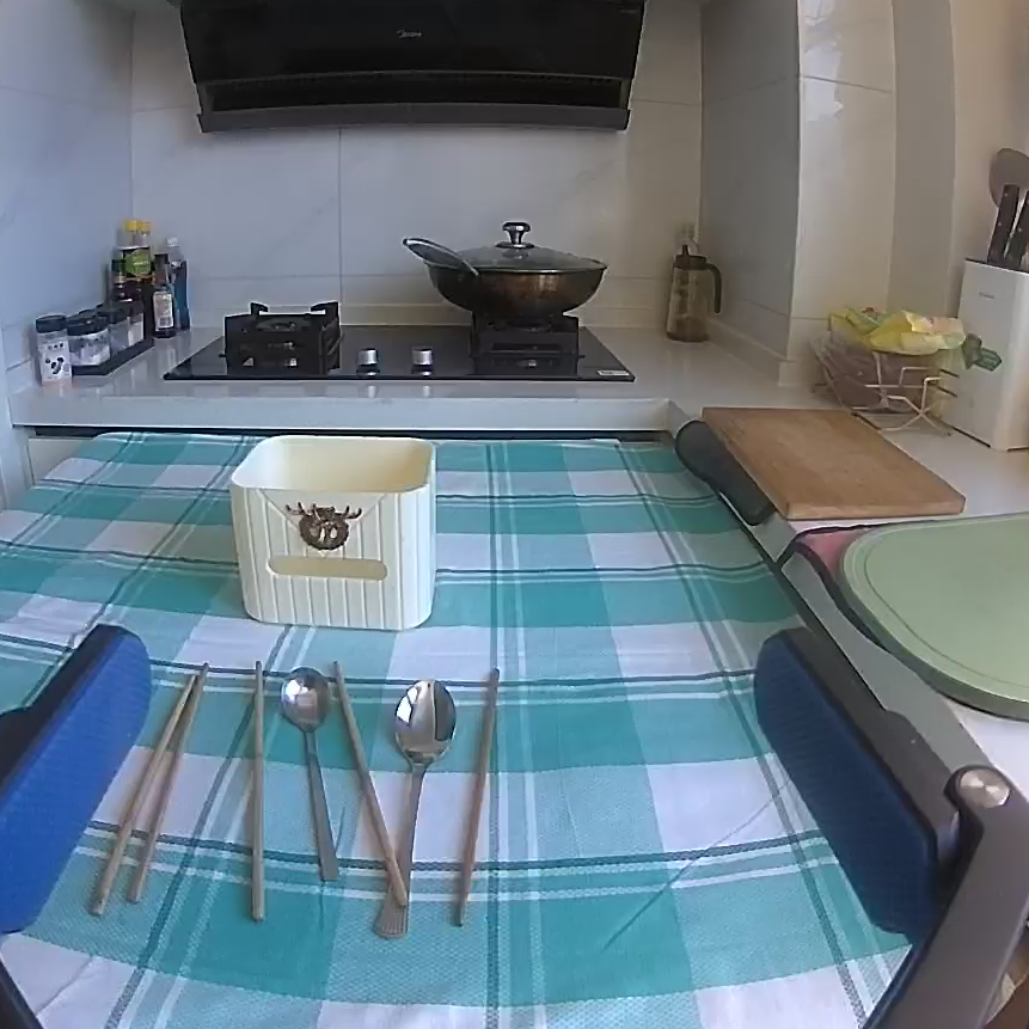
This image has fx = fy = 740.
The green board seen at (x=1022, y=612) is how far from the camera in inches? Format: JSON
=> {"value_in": 16.7}
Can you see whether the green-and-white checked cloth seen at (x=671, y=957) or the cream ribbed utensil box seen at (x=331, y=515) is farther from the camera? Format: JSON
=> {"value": "cream ribbed utensil box"}
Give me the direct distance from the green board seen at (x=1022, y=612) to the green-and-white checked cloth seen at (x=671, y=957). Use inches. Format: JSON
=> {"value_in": 14.9}
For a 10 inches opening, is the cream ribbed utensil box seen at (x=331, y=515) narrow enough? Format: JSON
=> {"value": true}
